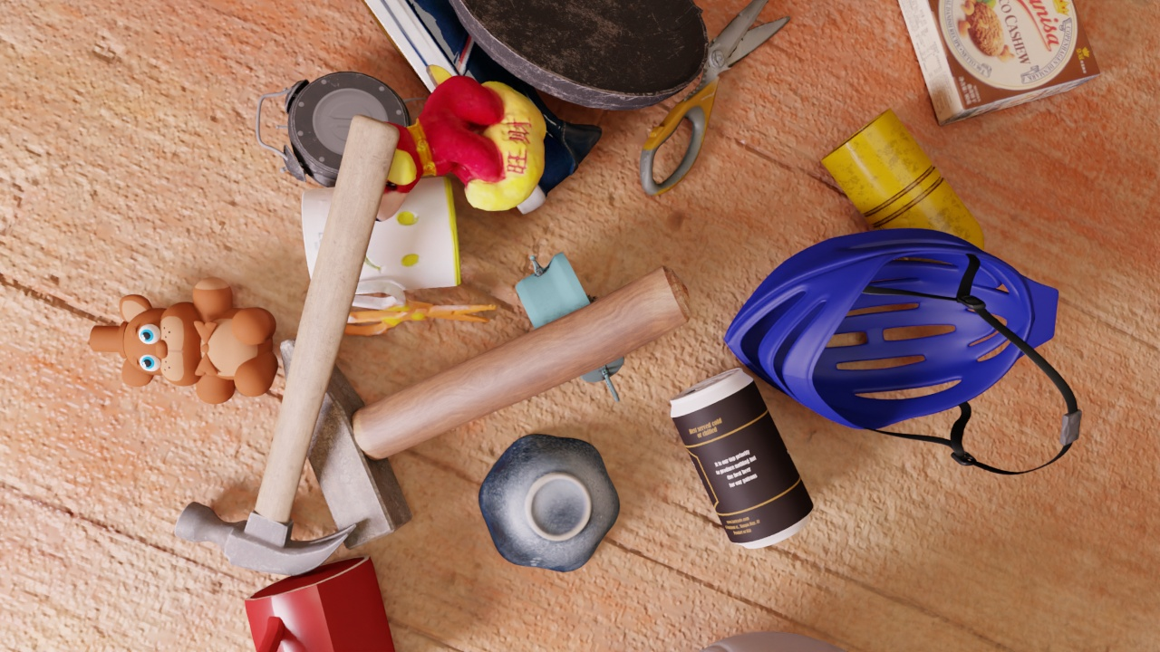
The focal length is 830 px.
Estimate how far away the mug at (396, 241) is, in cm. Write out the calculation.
Endpoints: (302, 235), (458, 235)
Physical span: about 11.6 cm
Apparent span = 458 - 302 = 156 px
Depth = focal length * physical span / apparent span = 830 * 11.6 / 156 = 61.7 cm
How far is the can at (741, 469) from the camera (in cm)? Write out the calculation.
Endpoints: (703, 380), (780, 540)
Physical span: about 14.0 cm
Apparent span = sqrt((780 - 703)^2 + (540 - 380)^2) = 178 px
Depth = focal length * physical span / apparent span = 830 * 14.0 / 178 = 65.3 cm
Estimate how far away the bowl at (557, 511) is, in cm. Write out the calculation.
Endpoints: (479, 502), (619, 502)
Physical span: about 10.7 cm
Apparent span = 619 - 479 = 140 px
Depth = focal length * physical span / apparent span = 830 * 10.7 / 140 = 63.4 cm
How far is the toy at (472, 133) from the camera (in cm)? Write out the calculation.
Endpoints: (390, 162), (545, 161)
Physical span: about 10.6 cm
Apparent span = sqrt((545 - 390)^2 + (162 - 161)^2) = 155 px
Depth = focal length * physical span / apparent span = 830 * 10.6 / 155 = 56.8 cm
